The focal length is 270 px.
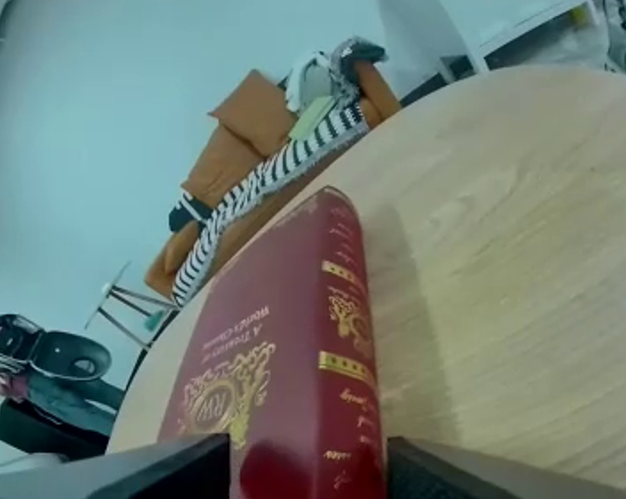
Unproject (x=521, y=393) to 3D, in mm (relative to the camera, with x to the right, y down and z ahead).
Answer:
(80, 50, 76)

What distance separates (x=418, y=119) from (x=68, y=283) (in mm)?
3383

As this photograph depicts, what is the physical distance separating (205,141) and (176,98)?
338 mm

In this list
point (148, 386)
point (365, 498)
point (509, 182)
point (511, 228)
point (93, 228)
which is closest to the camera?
point (365, 498)

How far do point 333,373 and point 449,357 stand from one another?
0.057m

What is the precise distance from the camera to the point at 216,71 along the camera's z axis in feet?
5.000

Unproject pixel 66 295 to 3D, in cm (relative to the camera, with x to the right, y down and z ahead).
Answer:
(-274.7, 38.4, 233.0)

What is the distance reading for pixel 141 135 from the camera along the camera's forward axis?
1679mm

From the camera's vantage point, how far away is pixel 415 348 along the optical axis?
12.4 cm

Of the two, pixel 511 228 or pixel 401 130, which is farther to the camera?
pixel 401 130

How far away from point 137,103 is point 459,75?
205.1 centimetres

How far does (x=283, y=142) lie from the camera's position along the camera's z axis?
1.483 meters

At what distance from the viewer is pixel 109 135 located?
1.642 metres

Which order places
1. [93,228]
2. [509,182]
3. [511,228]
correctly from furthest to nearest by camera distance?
[93,228] → [509,182] → [511,228]

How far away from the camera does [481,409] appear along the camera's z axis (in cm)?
8.3

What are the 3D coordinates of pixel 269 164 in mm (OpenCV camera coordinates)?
(-227, -455, 1421)

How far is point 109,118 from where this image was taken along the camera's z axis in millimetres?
1581

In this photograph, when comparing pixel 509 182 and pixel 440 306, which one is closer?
pixel 440 306

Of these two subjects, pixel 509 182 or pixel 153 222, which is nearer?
pixel 509 182

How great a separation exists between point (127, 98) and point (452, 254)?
217.9cm

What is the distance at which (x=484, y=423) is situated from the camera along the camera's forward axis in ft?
0.255

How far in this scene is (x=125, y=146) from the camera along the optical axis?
169.6cm
